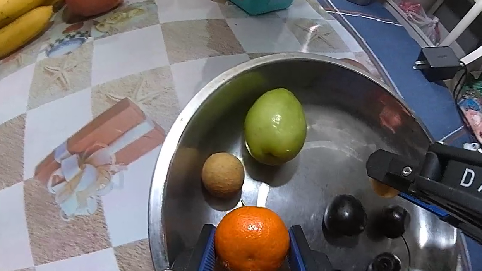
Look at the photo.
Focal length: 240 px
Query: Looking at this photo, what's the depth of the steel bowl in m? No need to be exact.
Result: 0.12
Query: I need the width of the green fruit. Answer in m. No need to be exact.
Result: 0.04
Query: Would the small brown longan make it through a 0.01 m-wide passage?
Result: nope
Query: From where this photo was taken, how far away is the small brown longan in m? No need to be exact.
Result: 0.13
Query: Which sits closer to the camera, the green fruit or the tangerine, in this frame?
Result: tangerine
